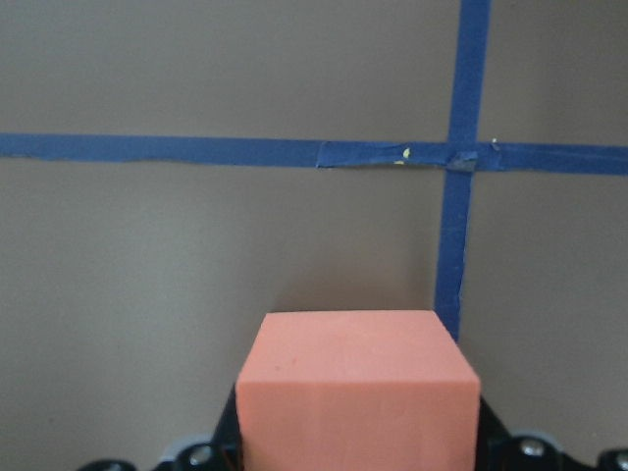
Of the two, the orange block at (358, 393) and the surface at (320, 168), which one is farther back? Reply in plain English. Between the orange block at (358, 393) and the surface at (320, 168), the one lying at greater depth is the surface at (320, 168).
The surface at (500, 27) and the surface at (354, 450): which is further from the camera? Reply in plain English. When the surface at (500, 27) and the surface at (354, 450) are compared by camera distance, the farther is the surface at (500, 27).
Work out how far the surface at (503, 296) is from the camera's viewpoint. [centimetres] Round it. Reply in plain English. The photo places the surface at (503, 296) at a depth of 17 cm.
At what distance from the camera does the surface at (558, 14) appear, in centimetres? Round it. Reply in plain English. Measured from the camera, the surface at (558, 14) is 15 cm away.
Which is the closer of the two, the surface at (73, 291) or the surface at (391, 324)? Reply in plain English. In the depth comparison of the surface at (73, 291) and the surface at (391, 324), the closer one is the surface at (391, 324).
